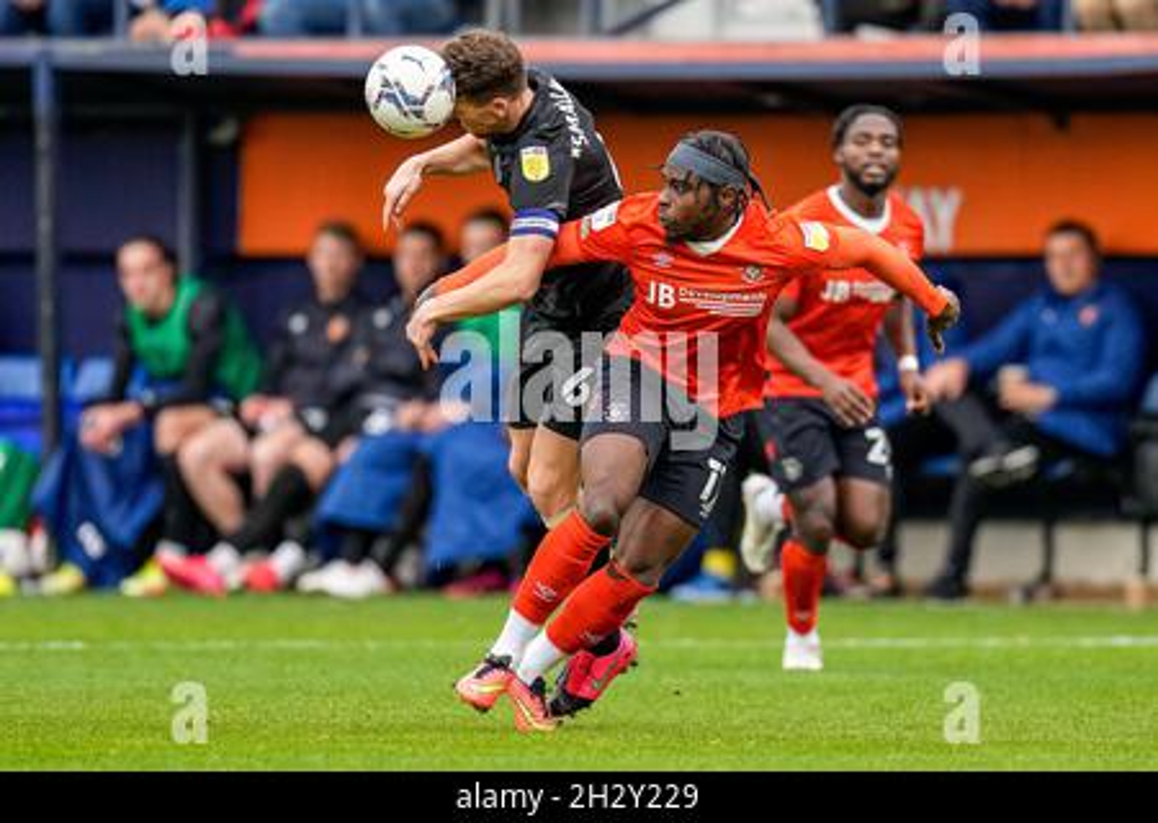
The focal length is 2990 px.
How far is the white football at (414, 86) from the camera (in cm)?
940.6
